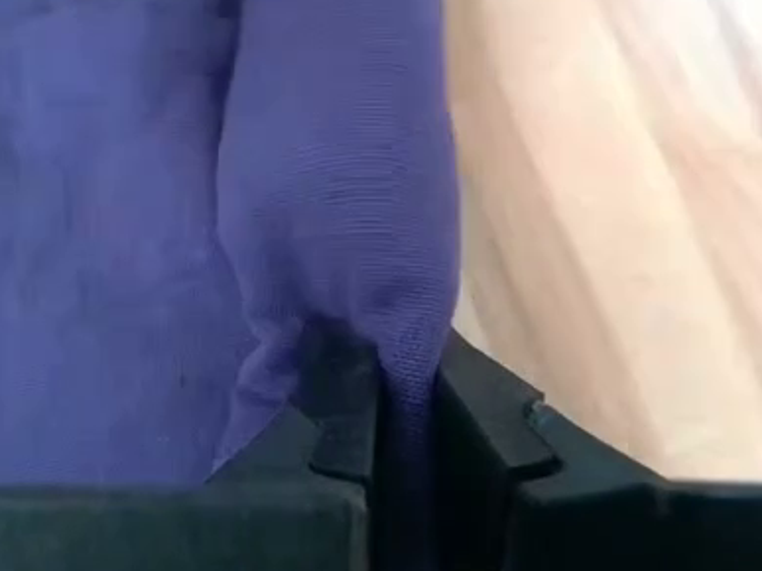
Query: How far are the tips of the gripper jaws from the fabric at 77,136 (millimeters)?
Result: My estimate: 83 mm.
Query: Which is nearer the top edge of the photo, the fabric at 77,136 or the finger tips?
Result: The fabric at 77,136 is nearer the top of the photo than the finger tips.
